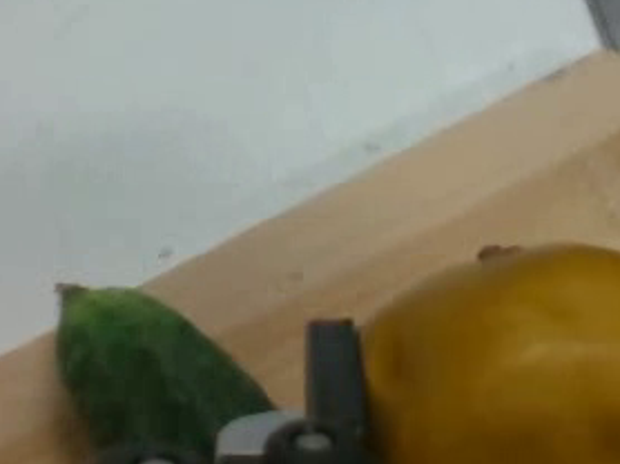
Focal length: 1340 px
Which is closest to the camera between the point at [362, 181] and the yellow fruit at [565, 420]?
the yellow fruit at [565, 420]

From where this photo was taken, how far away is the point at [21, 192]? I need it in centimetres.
around 35.1 centimetres

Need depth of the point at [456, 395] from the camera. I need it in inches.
around 6.0 inches

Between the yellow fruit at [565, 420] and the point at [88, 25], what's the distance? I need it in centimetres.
around 24.6 centimetres

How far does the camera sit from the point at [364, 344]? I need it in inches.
around 6.8 inches

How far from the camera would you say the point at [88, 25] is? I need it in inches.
around 14.4 inches

